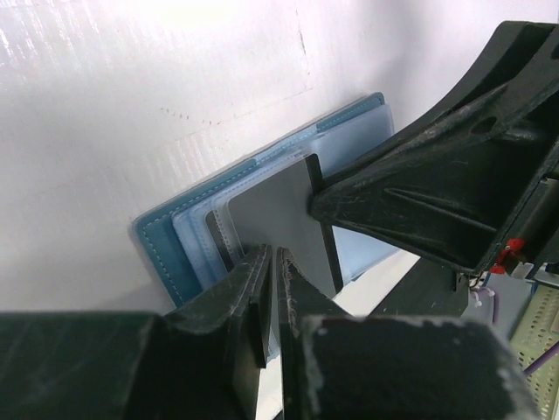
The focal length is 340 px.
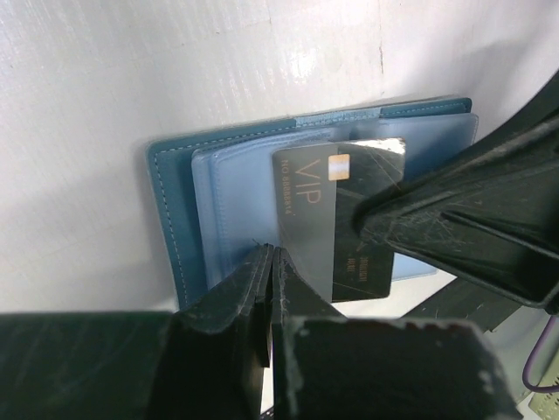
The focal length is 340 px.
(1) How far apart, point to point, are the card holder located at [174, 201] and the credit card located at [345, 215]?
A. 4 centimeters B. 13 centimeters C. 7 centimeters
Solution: C
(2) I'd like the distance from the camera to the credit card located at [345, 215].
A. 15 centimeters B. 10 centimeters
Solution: A
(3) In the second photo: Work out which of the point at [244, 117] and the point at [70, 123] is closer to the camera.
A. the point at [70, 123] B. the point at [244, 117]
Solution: A
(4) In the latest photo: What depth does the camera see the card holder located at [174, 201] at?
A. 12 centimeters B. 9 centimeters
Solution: A
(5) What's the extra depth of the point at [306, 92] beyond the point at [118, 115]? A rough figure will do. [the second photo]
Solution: 3 centimeters
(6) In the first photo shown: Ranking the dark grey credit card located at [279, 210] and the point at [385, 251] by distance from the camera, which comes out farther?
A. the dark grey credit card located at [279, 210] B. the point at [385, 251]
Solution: B
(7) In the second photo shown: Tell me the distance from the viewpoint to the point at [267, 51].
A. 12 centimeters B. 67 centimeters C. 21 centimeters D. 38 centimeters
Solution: A
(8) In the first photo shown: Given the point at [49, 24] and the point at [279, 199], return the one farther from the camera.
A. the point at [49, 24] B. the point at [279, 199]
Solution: B
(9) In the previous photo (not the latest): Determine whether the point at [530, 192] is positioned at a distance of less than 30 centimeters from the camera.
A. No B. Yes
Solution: B
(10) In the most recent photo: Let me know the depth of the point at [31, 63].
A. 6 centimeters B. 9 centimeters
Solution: B
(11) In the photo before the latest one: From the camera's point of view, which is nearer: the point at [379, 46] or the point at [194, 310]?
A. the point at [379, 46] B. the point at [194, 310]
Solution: B
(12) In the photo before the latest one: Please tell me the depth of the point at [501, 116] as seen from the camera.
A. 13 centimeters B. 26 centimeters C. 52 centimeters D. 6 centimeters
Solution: A
